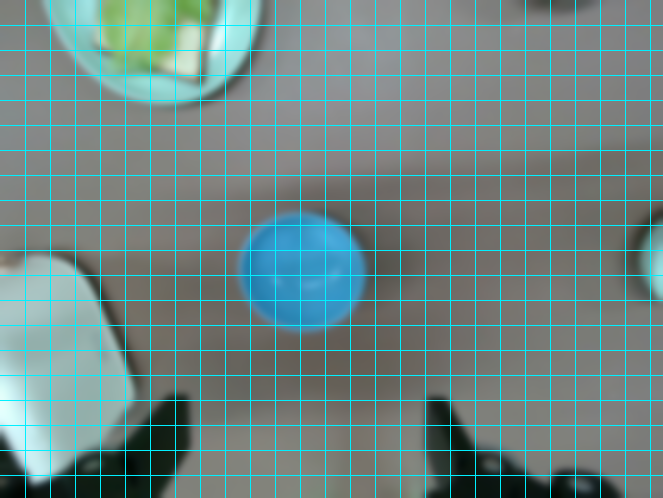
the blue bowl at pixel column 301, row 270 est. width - 13.5 cm
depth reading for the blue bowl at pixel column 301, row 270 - 47.3 cm
